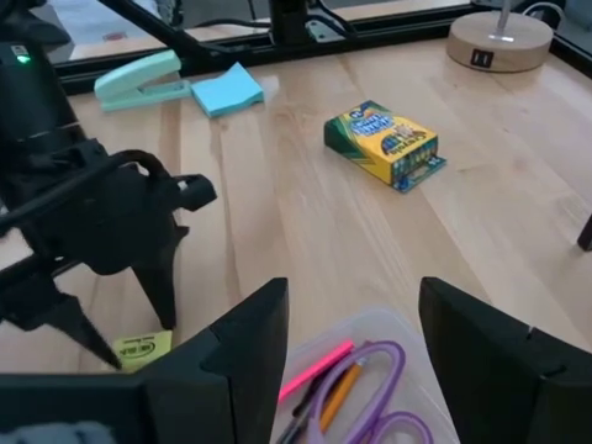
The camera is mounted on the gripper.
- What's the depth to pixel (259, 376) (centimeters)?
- Depth: 7.3 centimeters.
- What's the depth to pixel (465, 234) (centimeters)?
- Depth: 34.1 centimeters.
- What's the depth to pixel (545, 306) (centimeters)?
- Depth: 28.7 centimeters.
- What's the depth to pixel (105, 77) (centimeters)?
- Depth: 52.8 centimeters.
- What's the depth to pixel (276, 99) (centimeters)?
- Depth: 52.5 centimeters.
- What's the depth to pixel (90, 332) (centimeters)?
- Depth: 25.4 centimeters.
